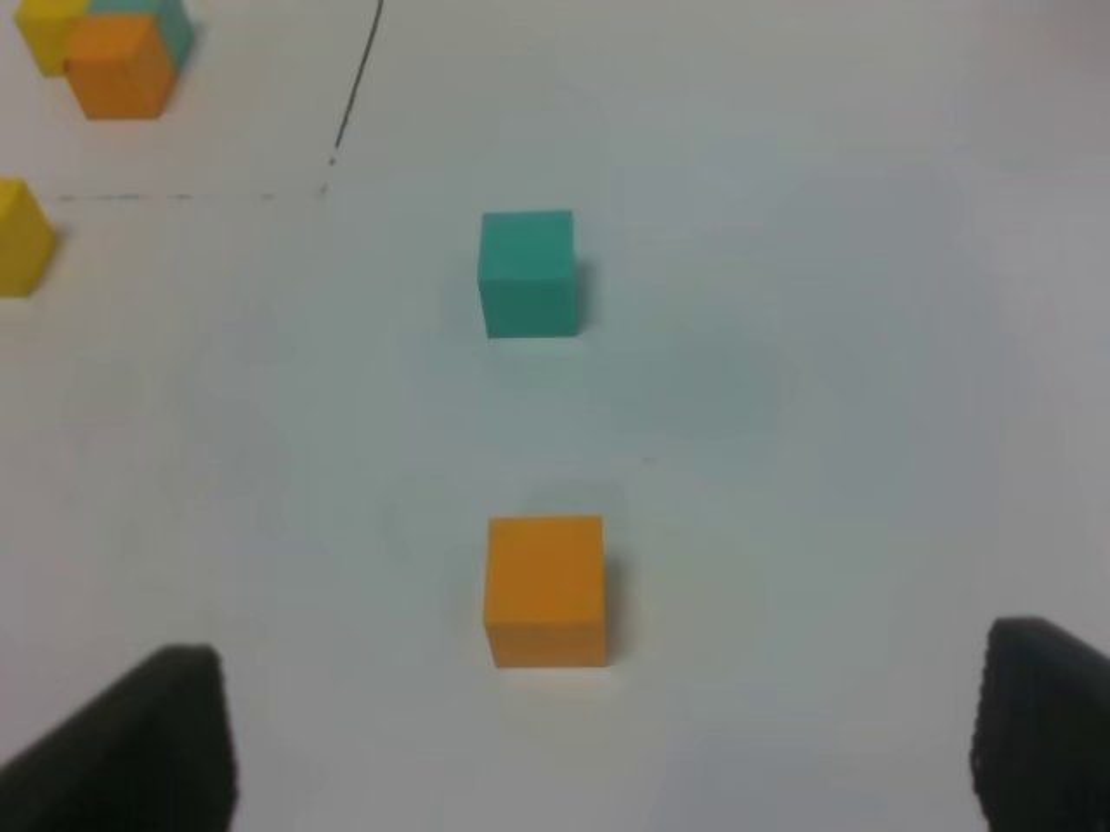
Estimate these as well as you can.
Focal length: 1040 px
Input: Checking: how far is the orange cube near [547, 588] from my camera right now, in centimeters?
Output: 35 cm
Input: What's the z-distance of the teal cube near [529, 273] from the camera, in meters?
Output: 0.44 m
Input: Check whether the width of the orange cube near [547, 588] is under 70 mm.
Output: Yes
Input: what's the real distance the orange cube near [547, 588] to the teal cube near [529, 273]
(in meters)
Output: 0.15 m
